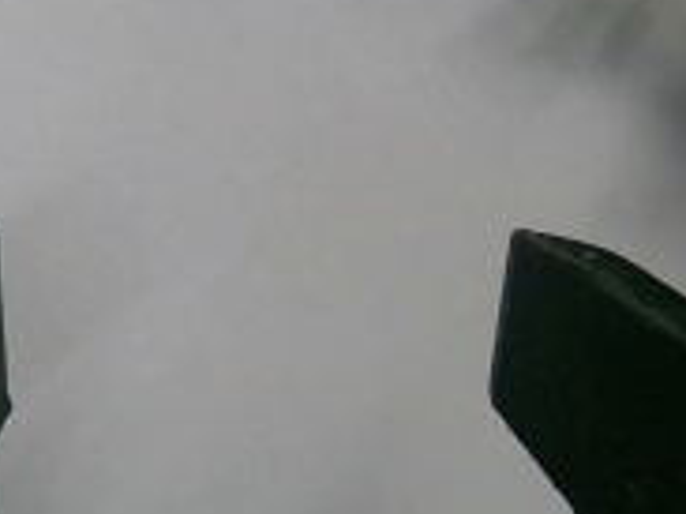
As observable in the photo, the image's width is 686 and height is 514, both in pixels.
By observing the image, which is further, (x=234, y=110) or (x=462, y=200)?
(x=462, y=200)

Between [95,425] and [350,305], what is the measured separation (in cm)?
8.1

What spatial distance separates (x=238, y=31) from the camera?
0.245 m

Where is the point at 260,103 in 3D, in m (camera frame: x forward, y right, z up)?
(0.236, -0.024, 0.044)

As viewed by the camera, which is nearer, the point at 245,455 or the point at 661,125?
the point at 245,455

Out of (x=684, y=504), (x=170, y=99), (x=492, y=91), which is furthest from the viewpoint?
(x=492, y=91)

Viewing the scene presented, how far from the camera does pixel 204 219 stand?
0.666 ft

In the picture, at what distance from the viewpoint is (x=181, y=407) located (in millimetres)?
174

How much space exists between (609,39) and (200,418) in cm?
27.8

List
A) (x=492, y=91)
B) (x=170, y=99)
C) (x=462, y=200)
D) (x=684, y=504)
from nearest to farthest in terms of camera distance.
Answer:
(x=684, y=504), (x=170, y=99), (x=462, y=200), (x=492, y=91)

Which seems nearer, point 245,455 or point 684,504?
point 684,504

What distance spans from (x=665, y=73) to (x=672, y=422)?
34.1 centimetres

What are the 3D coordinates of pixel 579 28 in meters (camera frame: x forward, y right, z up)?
(0.369, 0.095, 0.095)

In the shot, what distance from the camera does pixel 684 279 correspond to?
0.320 m

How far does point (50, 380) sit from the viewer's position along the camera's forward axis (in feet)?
0.520

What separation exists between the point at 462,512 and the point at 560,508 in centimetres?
3.4

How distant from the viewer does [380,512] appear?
0.633ft

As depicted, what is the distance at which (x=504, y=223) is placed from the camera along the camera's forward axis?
0.275 meters

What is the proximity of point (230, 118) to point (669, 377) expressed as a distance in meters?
0.162

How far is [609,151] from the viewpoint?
0.335m

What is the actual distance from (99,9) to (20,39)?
0.093ft

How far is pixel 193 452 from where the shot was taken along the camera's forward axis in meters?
0.171

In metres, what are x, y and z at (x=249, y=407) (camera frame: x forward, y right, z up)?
(0.185, -0.022, -0.034)
